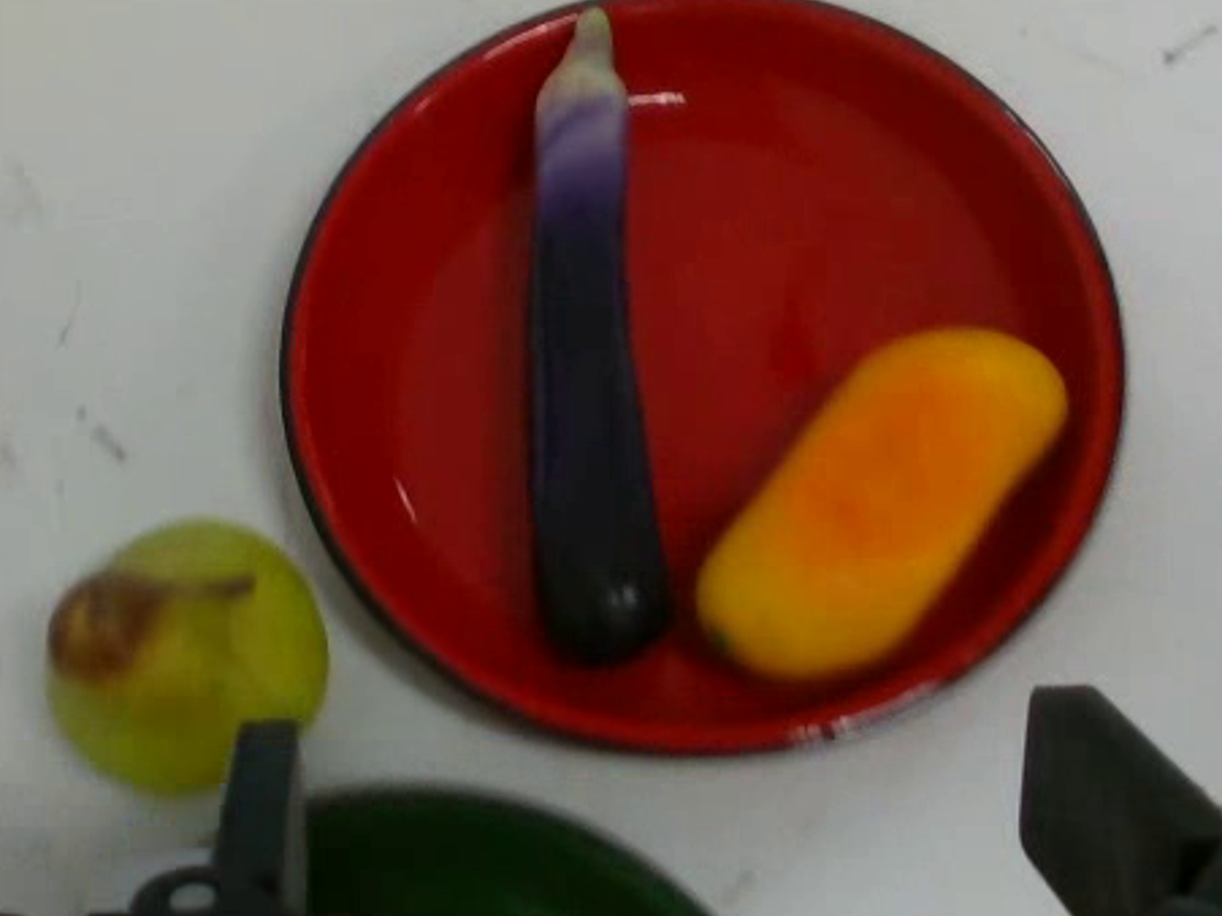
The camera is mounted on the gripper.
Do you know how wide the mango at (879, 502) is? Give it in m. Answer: About 0.056 m.
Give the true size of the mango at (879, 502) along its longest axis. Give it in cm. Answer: It's 11.8 cm long.
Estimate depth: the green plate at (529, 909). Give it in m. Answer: About 0.450 m.
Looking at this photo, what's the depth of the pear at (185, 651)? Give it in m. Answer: Maybe 0.415 m.
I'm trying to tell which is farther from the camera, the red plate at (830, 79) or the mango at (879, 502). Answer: That's the red plate.
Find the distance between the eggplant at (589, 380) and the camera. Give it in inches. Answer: Approximately 18.3 in.
